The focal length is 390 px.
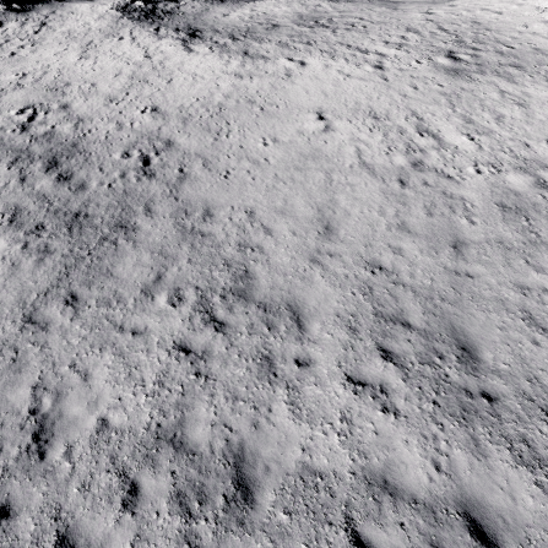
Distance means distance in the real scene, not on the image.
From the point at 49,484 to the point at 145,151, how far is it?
13.3 meters

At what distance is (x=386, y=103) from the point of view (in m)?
19.9

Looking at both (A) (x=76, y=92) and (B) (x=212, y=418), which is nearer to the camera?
(B) (x=212, y=418)

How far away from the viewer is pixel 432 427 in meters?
7.38

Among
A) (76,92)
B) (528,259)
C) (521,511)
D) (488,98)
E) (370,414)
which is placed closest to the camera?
(521,511)

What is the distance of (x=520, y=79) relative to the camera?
67.0 feet

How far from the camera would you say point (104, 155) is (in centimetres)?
1697

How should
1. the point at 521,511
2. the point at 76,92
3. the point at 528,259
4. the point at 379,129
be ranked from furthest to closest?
the point at 76,92 → the point at 379,129 → the point at 528,259 → the point at 521,511

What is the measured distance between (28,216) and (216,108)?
1031 centimetres

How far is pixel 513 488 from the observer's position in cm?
637

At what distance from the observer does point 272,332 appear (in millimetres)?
9614

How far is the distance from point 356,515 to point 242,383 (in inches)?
137

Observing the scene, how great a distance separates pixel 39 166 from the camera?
16479mm

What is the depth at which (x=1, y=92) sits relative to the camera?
2270 cm

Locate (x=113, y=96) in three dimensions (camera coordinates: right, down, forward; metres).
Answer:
(-8.15, -9.12, 21.84)

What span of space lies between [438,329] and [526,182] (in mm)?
8685

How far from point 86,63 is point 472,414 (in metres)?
29.1

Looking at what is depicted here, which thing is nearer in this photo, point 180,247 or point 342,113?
point 180,247

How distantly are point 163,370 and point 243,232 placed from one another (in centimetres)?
542

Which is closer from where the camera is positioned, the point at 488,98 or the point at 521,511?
the point at 521,511

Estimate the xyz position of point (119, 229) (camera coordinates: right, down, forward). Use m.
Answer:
(-4.84, -1.36, 13.19)

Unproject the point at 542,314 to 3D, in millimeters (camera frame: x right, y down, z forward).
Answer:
(7006, 1059, 9503)

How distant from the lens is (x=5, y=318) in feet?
34.5
